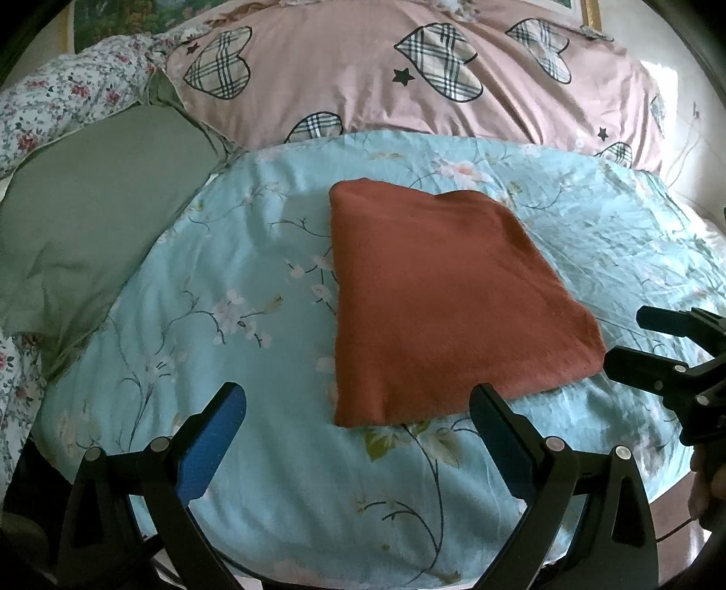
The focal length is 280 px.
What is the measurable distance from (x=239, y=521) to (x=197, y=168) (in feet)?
1.961

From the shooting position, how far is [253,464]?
0.171 meters

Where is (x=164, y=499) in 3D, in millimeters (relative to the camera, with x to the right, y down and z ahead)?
(-48, 48, 44)

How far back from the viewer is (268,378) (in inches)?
8.71

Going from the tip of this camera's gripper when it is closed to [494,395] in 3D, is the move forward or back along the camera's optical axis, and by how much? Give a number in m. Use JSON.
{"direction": "back", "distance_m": 0.031}

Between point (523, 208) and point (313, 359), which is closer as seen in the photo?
point (313, 359)

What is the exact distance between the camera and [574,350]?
0.184 meters

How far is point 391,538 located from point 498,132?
2.420ft

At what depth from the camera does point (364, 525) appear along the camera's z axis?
0.142 meters

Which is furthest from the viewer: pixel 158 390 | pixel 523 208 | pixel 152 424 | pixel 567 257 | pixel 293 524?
pixel 523 208

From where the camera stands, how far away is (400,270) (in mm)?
238

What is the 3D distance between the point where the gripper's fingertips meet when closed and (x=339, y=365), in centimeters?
6.7

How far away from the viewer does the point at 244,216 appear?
1.342 ft

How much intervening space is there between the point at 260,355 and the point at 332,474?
123 millimetres

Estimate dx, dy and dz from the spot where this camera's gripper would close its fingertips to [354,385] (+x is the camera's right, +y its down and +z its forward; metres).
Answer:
(-0.002, 0.020, 0.055)

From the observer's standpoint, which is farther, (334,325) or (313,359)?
(334,325)

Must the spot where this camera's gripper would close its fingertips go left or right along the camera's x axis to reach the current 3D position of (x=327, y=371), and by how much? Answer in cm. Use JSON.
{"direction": "left", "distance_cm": 2.3}

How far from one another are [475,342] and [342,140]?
51.8 centimetres

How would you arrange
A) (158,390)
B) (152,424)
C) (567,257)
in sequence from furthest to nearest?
(567,257) → (158,390) → (152,424)

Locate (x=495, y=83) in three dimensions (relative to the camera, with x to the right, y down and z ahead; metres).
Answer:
(0.307, -0.489, 0.416)

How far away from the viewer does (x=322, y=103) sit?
496 millimetres

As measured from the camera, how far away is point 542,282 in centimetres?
23.2

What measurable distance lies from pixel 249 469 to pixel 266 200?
0.392 metres

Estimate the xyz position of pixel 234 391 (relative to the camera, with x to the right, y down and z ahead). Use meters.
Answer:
(-0.051, 0.037, 0.105)

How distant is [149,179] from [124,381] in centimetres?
35.6

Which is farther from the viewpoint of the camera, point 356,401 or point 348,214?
point 348,214

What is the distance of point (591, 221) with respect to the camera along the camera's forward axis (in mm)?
345
